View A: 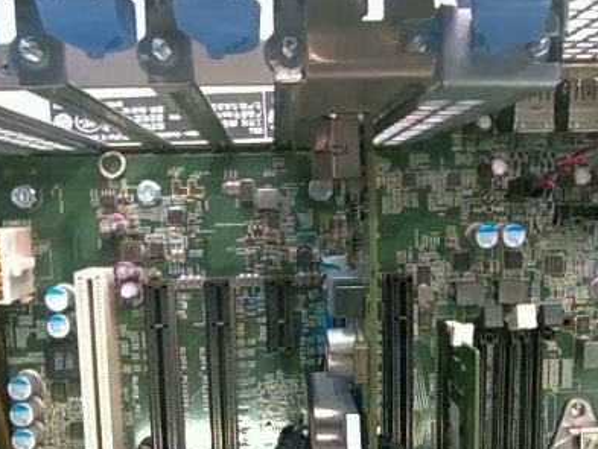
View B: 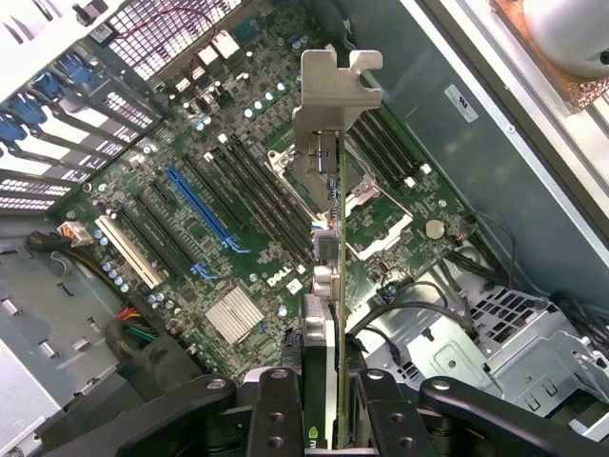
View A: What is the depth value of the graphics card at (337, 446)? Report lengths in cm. 13.2 cm.
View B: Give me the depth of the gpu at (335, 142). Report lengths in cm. 14.1 cm.
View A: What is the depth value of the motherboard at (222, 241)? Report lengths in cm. 20.8 cm.
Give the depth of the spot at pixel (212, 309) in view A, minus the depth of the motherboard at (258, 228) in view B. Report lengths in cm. -16.8 cm.
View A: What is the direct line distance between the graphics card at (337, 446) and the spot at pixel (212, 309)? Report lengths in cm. 8.7 cm.
